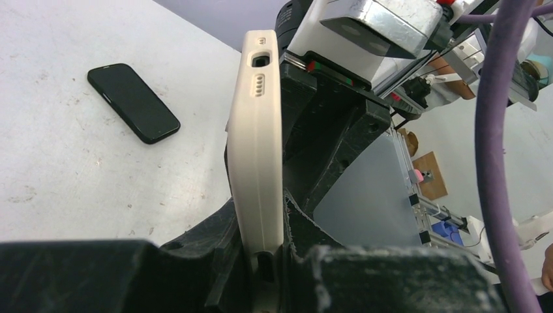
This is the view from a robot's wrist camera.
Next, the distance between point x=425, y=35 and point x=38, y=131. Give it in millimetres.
444 mm.
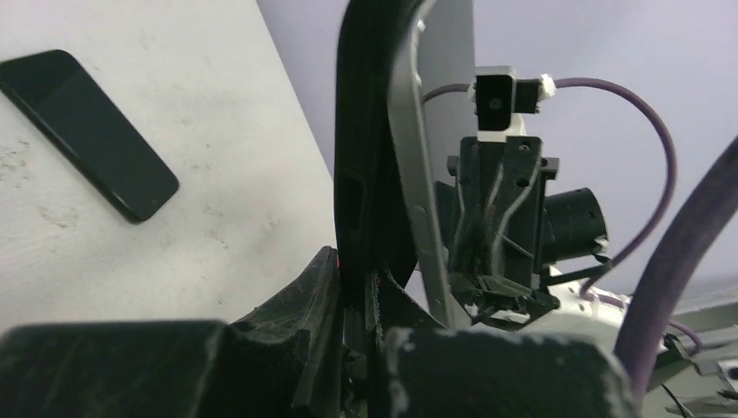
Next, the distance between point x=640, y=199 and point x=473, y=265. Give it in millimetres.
736 mm.
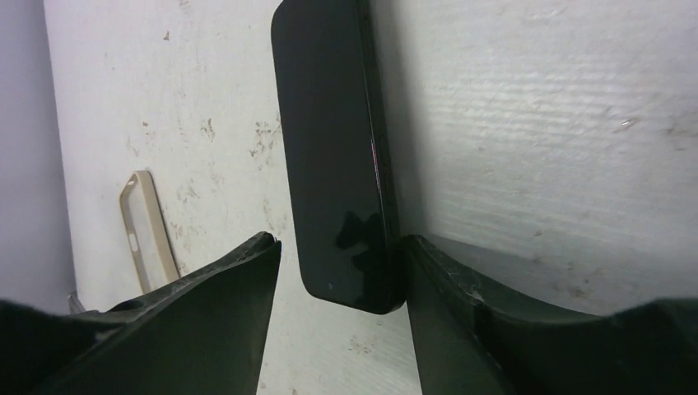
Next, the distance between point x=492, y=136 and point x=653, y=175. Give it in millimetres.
46 mm.
